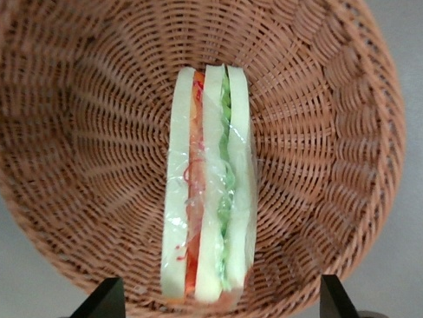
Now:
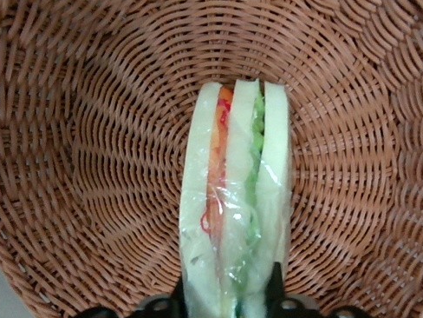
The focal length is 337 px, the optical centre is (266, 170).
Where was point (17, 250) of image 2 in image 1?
[37, 220]
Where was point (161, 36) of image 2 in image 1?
[135, 36]
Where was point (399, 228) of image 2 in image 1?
[340, 176]
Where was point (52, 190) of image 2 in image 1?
[59, 171]
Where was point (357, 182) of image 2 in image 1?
[303, 141]
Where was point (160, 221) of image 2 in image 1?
[151, 189]
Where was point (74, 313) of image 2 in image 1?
[89, 267]
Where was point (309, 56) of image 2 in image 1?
[254, 43]
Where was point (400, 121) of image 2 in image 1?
[332, 89]
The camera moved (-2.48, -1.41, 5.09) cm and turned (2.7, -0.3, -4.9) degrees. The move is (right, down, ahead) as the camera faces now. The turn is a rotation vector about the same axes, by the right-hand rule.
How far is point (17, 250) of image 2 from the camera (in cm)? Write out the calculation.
In image 1: (37, 220)
Lens distortion: small
Corrected for the turn = (37, 220) rotated by (-2.7, 0.3, 4.9) degrees = (34, 216)
Parallax in y = 216 - 250 = -34 px
Pixels from centre = 216 - 170 = 46 px
Depth = (focal length * move down - pixels from centre * move ahead) / parallax = (337 * (-1.41) - 46 * 5.09) / (-34) = (-475.17 - 234.14) / (-34) = -709.31 / (-34) = 20.9 cm
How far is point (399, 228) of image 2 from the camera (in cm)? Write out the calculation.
In image 1: (340, 176)
Lens distortion: small
Corrected for the turn = (340, 176) rotated by (-2.7, 0.3, 4.9) degrees = (341, 198)
Parallax in x = 341 - 399 = -58 px
Pixels from centre = 341 - 266 = 75 px
Depth = (focal length * move right - pixels from centre * move ahead) / parallax = (337 * (-2.48) - 75 * 5.09) / (-58) = (-835.76 - 381.75) / (-58) = -1217.51 / (-58) = 21.0 cm
